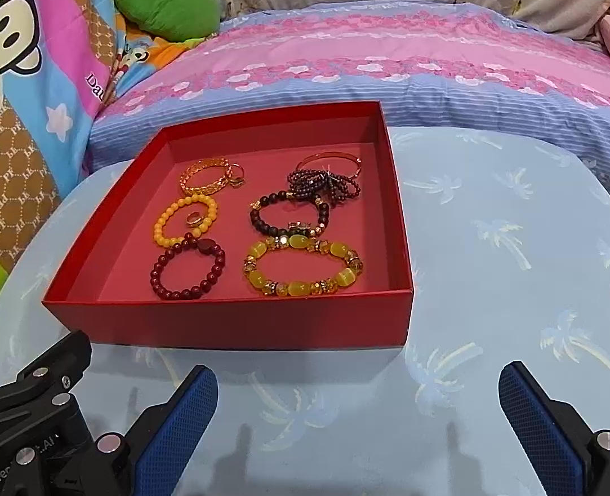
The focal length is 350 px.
The range from the camera to the spot at pixel (458, 53) is 20 inches.
The camera sees the spot at pixel (58, 242) at a depth of 13 inches.
Along the camera's viewing axis, the spot at pixel (542, 153) is 12 inches out.
The depth gap between the spot at pixel (375, 252) and the farther spot at pixel (61, 245) is 3 inches.
The photo places the spot at pixel (529, 247) at a depth of 9 inches.
